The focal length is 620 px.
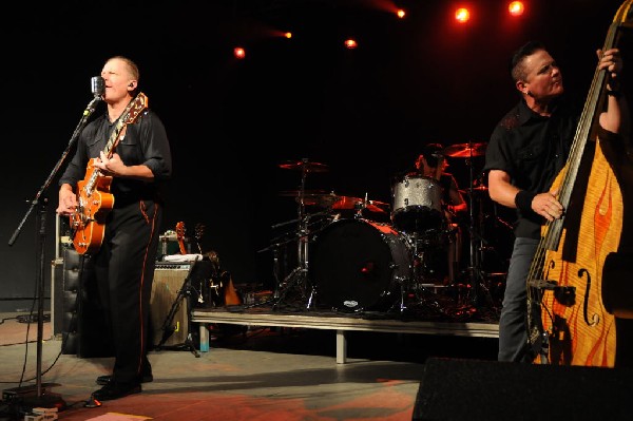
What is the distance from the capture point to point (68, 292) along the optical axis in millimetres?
5906

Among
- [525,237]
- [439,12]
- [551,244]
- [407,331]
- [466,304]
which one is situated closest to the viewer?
[551,244]

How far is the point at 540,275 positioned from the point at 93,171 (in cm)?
285

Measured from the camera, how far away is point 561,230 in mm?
2275

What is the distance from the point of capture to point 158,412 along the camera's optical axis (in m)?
3.48

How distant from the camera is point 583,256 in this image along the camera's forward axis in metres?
2.20

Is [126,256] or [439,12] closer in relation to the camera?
[126,256]

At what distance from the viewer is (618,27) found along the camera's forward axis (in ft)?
7.38

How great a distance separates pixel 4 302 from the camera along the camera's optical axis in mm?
8672

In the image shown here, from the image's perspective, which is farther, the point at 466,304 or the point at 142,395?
the point at 466,304

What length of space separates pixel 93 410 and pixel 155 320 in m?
2.71

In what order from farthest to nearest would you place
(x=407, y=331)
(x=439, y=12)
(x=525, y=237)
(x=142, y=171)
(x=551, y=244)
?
(x=439, y=12) → (x=407, y=331) → (x=142, y=171) → (x=525, y=237) → (x=551, y=244)

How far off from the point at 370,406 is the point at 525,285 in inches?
54.9

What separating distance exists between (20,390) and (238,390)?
133cm

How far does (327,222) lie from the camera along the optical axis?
7.50m

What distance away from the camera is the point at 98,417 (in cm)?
329

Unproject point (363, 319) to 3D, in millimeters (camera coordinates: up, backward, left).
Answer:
(-951, -5402, -411)

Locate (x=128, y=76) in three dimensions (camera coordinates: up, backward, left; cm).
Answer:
(90, -413, 126)

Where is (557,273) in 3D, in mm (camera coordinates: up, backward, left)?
(-236, -2305, -900)

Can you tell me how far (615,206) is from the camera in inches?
83.4

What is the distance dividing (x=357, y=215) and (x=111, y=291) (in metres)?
3.43

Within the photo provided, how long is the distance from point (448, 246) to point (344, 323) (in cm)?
280
